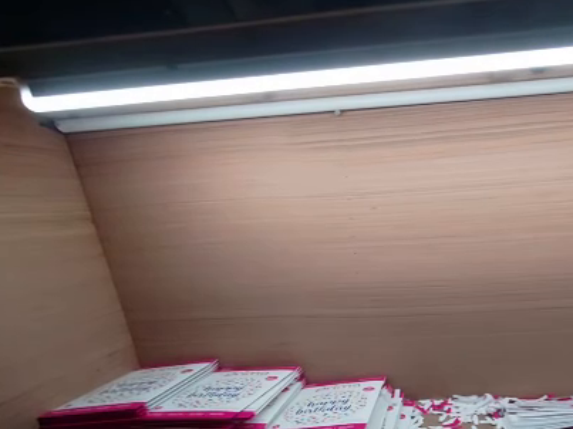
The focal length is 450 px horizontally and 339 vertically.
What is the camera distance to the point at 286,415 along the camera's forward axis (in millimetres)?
546

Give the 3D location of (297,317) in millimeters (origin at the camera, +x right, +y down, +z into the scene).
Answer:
(12, 205, 671)

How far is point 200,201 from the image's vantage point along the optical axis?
70.9 centimetres

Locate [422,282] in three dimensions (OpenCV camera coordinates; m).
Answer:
(0.191, 0.124, 0.615)

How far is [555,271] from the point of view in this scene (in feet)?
1.841

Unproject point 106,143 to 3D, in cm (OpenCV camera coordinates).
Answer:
(-23.2, -11.3, 74.5)

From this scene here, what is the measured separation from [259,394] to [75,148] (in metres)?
0.517

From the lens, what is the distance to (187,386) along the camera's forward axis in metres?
0.621

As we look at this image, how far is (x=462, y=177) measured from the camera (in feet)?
1.981

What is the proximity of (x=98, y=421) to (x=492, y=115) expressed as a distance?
0.707 m

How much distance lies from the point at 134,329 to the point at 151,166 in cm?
33.6

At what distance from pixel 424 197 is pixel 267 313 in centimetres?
32.5

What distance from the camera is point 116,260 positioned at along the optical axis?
0.757 metres

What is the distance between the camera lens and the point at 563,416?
48.9cm

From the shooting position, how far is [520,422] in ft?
1.620

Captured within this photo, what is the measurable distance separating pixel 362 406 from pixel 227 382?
0.209 meters

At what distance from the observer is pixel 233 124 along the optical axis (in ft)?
2.263
